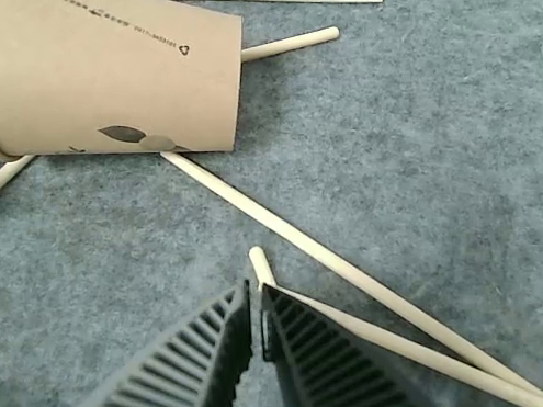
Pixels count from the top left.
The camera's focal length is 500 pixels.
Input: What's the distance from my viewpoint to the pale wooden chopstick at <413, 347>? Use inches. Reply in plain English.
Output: The z-distance from the camera to the pale wooden chopstick at <413, 347> is 5.8 in.
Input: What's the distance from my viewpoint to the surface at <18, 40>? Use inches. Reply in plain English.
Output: The z-distance from the camera to the surface at <18, 40> is 5.3 in.
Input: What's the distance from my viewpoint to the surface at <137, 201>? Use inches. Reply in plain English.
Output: The z-distance from the camera to the surface at <137, 201> is 6.6 in.
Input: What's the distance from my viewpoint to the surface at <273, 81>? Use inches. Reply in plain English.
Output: The z-distance from the camera to the surface at <273, 81> is 7.2 in.
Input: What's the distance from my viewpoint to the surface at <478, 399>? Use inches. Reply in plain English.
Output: The z-distance from the camera to the surface at <478, 399> is 5.9 in.
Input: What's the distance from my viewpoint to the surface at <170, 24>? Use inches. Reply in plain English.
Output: The z-distance from the camera to the surface at <170, 24> is 5.7 in.
